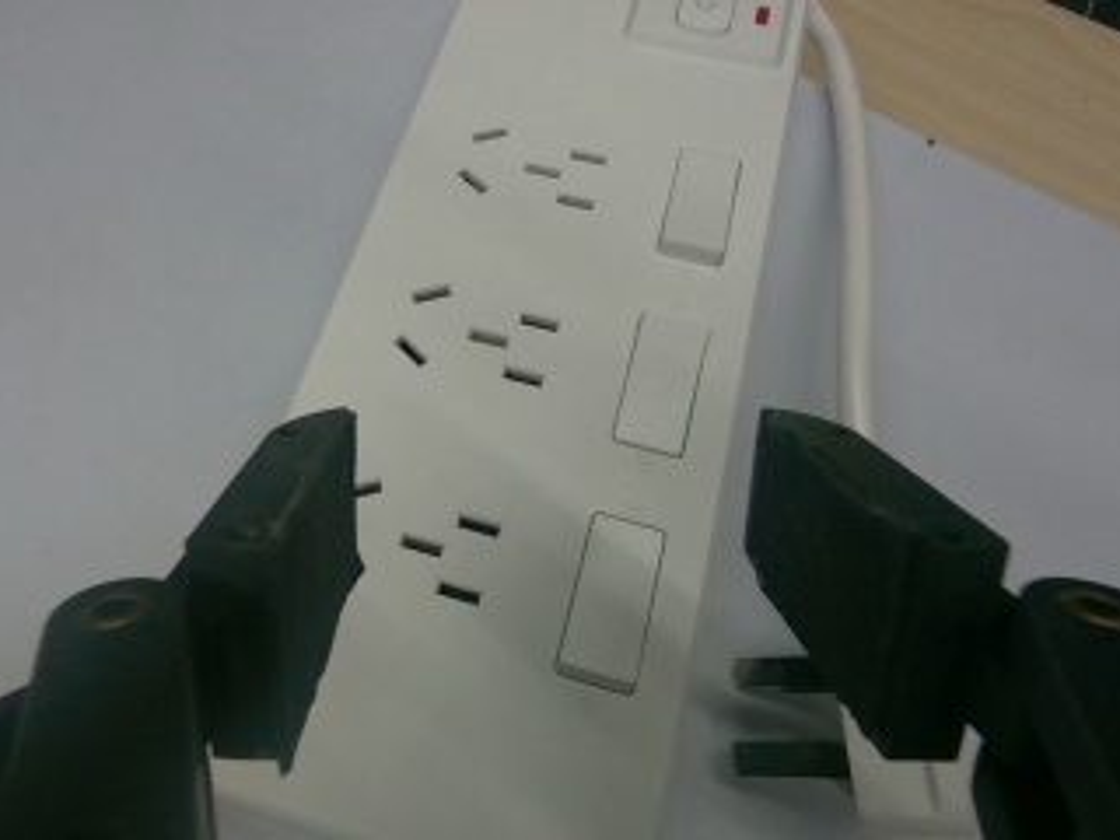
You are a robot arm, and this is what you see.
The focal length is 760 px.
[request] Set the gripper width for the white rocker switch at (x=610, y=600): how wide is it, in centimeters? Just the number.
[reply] 1.3
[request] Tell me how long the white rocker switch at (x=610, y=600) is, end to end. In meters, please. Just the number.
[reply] 0.028
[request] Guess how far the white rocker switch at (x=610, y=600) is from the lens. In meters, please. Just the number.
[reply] 0.131
